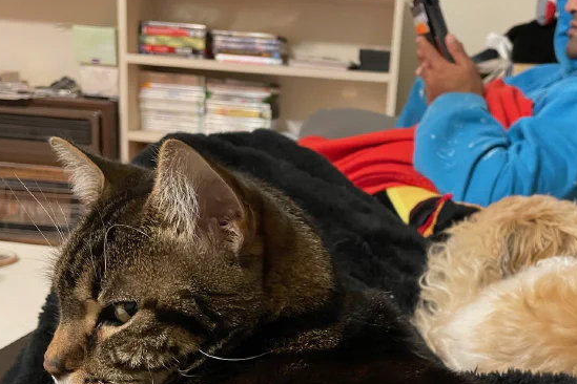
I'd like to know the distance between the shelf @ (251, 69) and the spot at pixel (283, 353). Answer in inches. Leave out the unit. 55.7
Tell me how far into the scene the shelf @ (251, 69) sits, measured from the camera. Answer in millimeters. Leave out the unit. 2018
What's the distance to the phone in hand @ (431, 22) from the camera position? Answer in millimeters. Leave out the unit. 1603
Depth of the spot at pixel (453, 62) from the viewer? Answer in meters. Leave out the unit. 1.543
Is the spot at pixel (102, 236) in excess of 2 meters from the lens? no
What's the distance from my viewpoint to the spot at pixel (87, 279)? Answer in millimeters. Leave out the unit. 755
